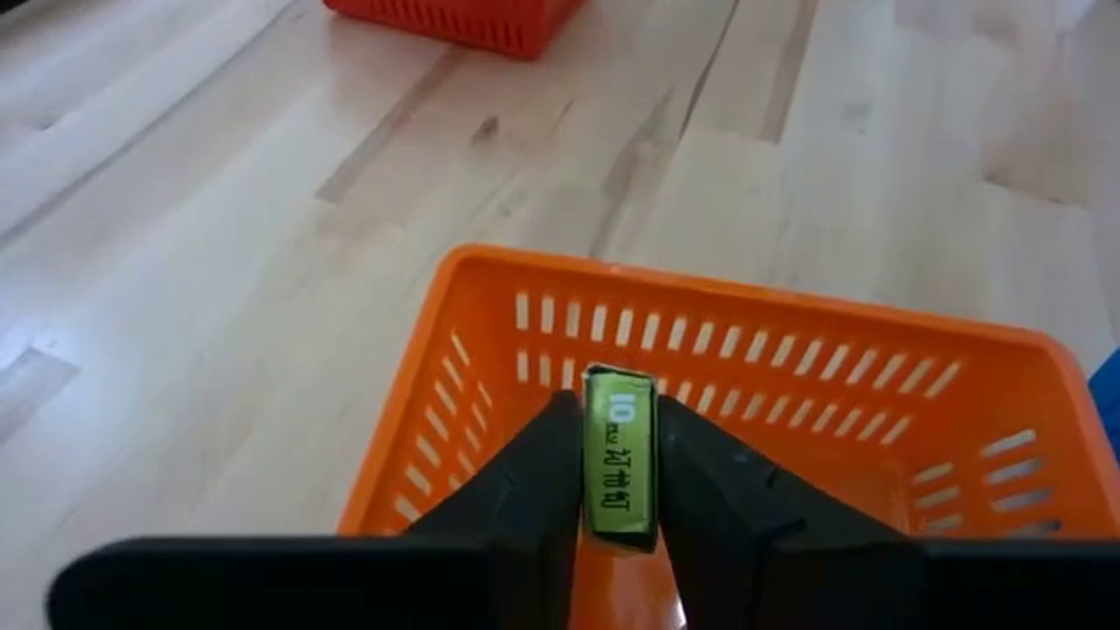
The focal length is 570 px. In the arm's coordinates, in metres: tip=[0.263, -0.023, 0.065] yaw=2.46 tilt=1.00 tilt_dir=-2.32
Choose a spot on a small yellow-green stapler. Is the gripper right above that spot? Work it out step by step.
Small yellow-green stapler: pixel (616, 454)
Going straight down, the gripper lands at: (617, 418)
Gap right in the image ≈ -0.004 m
Gap up in the image ≈ -0.015 m
Image right, in the arm's axes = (cos(yaw), sin(yaw)) = (cos(2.46), sin(2.46)) = (-0.777, 0.630)
Image up, in the arm's axes = (-sin(yaw), cos(yaw)) = (-0.630, -0.777)
Move = gap right × image right + gap up × image up = -0.004 × (-0.777, 0.630) + (-0.015) × (-0.630, -0.777) = (0.013, 0.009) m
Target = tip + move = (0.263, -0.023) + (0.013, 0.009) = (0.276, -0.014) m
Length of the move = √(0.013² + 0.009²) = 0.016 m
Lined up (within 0.02 m)? 0.016 < 0.02, so yes
